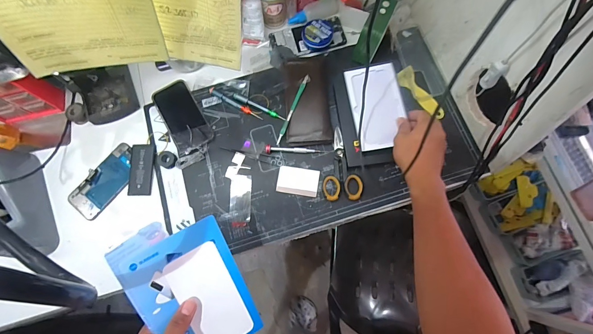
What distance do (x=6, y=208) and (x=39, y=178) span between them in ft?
0.282

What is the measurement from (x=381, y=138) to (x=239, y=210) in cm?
29.0

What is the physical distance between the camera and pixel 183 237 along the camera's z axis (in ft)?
1.242

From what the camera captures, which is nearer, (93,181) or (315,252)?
(93,181)

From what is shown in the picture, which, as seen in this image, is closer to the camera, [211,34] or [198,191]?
[211,34]

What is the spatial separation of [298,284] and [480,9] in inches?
42.97

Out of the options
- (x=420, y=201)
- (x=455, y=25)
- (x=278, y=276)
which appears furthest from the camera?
(x=278, y=276)

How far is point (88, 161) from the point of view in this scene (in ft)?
1.954

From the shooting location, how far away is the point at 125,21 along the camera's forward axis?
22.6 centimetres

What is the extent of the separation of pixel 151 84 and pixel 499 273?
112.7cm

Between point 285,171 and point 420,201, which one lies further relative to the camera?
point 285,171

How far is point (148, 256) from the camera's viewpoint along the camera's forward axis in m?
0.357

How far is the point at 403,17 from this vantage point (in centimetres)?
61.6

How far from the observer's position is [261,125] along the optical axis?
22.91 inches

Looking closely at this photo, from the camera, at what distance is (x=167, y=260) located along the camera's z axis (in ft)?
1.208

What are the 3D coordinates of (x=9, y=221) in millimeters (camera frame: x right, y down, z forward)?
(-481, 92, 495)

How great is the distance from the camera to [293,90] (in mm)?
571

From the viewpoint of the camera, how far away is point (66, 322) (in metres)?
1.066

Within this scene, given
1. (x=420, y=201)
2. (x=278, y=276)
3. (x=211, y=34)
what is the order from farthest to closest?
1. (x=278, y=276)
2. (x=420, y=201)
3. (x=211, y=34)

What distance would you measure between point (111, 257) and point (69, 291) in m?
0.089

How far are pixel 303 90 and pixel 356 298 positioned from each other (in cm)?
61.6

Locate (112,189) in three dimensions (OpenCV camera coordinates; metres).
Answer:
(-0.352, 0.043, 0.564)

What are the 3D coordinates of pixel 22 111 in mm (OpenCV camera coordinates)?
(-554, -112, 598)
